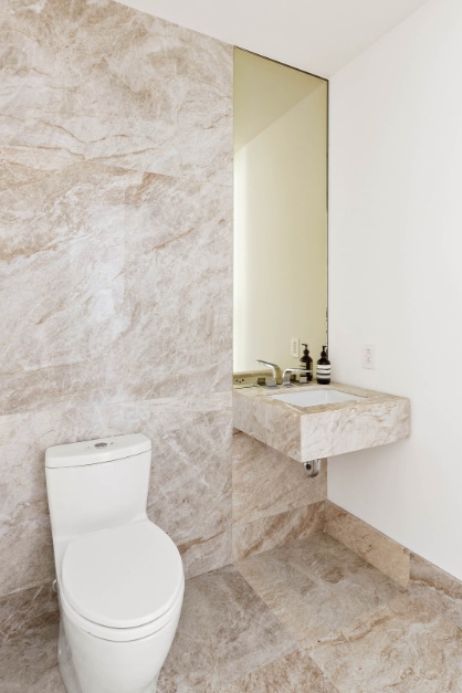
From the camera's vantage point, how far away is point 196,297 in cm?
190

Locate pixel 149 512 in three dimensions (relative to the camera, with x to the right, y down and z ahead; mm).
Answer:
(-345, 701, 1853)

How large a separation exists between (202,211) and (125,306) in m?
0.55

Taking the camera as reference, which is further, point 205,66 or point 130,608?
point 205,66

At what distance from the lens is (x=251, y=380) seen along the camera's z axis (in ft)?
7.01

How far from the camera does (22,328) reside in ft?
5.18

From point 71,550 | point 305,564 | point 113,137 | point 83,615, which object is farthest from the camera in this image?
point 305,564

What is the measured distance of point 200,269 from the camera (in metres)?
1.90

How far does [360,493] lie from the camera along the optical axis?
2.15m

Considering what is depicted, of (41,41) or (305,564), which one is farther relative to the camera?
(305,564)

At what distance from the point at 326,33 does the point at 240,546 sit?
2.39m

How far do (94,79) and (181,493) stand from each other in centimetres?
174

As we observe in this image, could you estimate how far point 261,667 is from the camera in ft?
4.92

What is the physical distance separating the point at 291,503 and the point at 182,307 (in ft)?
3.82

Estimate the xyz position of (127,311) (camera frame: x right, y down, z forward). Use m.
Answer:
(-0.42, -0.15, 1.76)

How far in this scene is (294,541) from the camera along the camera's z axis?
2260mm

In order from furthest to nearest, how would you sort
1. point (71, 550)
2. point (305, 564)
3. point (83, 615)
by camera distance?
point (305, 564) > point (71, 550) > point (83, 615)

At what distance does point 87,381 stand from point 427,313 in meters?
1.39

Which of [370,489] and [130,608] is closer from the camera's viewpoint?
[130,608]

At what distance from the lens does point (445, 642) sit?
5.28 feet

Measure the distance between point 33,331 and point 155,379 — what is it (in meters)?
0.51

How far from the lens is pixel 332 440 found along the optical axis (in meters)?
1.69

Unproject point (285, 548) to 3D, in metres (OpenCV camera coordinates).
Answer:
(0.27, 1.01, 2.21)
